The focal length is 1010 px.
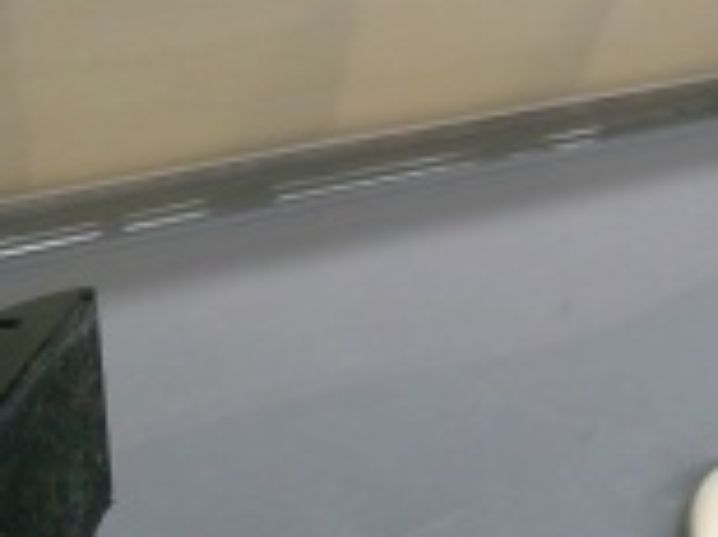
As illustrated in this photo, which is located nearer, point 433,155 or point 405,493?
point 405,493

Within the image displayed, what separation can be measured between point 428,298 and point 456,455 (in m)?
0.032

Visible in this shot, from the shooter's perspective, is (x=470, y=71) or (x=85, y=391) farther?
(x=470, y=71)

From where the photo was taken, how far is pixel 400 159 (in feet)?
0.655

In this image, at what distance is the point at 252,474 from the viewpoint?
0.146m

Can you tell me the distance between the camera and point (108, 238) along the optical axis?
0.174 metres

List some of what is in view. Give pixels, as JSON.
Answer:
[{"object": "clear glass tray", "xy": [484, 252]}]

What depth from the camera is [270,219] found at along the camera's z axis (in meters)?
0.183

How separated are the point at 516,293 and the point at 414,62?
48mm

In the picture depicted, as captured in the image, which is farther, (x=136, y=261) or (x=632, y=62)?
(x=632, y=62)

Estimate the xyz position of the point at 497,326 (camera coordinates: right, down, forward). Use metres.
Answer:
(0.024, 0.010, 0.174)

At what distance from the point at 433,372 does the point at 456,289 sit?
0.79 inches

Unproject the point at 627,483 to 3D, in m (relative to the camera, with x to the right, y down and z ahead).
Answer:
(0.042, 0.034, 0.155)

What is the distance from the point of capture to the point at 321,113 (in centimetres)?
19.1

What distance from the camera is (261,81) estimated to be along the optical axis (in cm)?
17.9

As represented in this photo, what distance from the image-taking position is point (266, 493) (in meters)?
0.144

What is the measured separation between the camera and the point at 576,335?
17.6 cm

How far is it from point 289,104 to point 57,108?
0.042m
